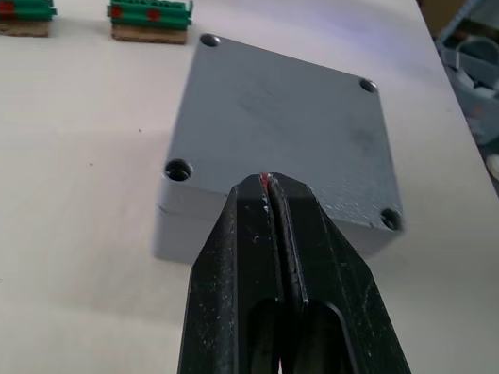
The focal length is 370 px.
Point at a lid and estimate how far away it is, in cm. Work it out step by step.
Pixel: (291, 130)
Endpoints: (181, 106), (391, 157)
Size in pixels = √((391 - 181)² + (157 - 106)²) = 216 px
True size ≈ 7.6 cm
Depth = focal length · true size / size in pixels = 370 · 7.6 / 216 = 13.0 cm
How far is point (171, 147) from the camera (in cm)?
11.1
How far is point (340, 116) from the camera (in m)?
0.139
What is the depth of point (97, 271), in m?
0.138
